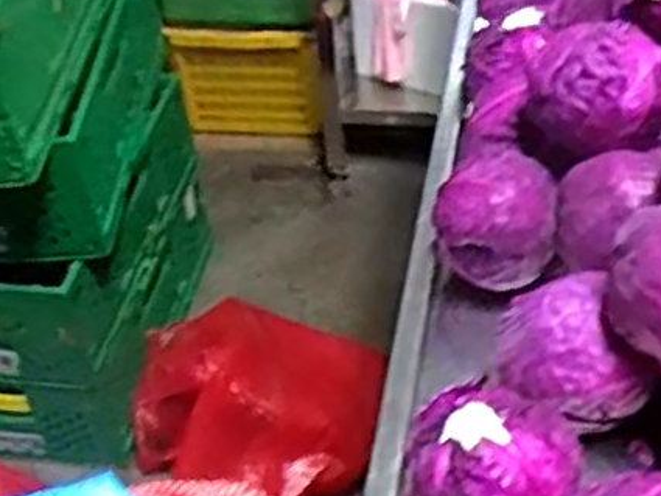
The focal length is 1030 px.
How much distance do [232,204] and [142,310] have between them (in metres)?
0.599

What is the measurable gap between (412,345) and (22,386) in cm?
98.3

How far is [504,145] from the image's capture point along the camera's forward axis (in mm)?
902

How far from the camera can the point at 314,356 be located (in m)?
1.754

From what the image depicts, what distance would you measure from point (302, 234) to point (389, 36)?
47.4cm

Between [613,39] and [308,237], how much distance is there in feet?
4.856

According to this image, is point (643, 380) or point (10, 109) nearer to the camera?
point (643, 380)

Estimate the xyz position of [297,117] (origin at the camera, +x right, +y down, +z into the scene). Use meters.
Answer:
(-0.073, -0.288, 2.310)

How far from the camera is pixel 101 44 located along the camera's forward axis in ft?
5.069

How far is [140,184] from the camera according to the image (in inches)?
66.42

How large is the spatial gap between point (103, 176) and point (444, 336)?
0.767 meters

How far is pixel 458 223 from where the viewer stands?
85.8cm

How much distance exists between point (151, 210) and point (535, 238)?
101.9 centimetres

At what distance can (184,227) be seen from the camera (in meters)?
1.948

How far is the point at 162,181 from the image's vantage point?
179.9 centimetres

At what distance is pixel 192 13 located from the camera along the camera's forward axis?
227.0 cm

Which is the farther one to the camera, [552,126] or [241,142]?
[241,142]

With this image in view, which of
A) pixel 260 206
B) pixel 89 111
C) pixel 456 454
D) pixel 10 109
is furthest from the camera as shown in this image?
pixel 260 206

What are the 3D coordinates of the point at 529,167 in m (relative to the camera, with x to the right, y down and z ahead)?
(0.167, -0.067, 0.874)

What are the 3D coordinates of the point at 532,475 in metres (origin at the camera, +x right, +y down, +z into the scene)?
(0.130, 0.146, 0.655)

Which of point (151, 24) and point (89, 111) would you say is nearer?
point (89, 111)

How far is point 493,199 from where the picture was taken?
2.753ft

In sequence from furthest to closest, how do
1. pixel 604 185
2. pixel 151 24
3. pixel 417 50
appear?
1. pixel 417 50
2. pixel 151 24
3. pixel 604 185
